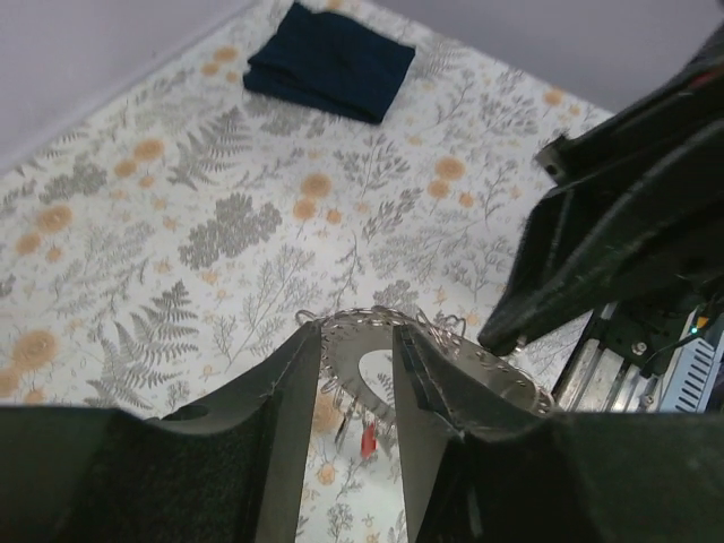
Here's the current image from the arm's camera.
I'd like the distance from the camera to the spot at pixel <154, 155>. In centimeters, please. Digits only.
59
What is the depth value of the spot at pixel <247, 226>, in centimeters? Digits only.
54
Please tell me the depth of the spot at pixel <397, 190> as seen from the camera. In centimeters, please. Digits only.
57
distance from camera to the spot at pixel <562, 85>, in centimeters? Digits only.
71
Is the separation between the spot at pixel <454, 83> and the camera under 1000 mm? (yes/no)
yes
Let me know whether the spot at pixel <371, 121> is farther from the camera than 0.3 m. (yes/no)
yes
